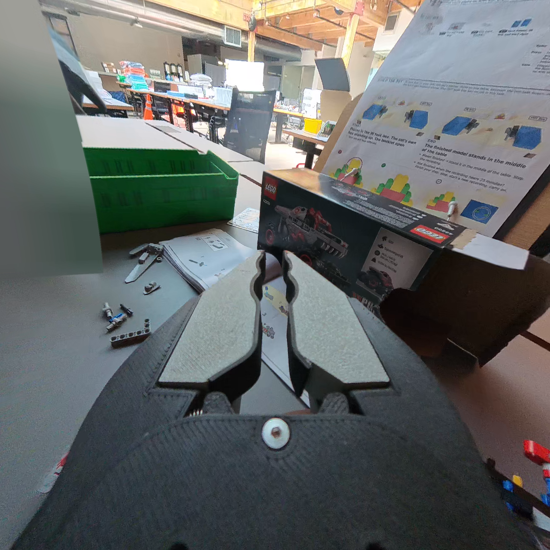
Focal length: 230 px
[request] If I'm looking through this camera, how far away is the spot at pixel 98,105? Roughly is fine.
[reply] About 28 centimeters
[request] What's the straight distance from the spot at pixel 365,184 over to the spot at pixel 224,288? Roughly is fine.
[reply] About 38 centimeters
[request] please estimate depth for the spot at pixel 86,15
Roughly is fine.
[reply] About 488 centimeters
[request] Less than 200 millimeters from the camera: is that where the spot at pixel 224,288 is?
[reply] Yes
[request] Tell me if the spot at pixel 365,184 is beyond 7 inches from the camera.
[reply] Yes
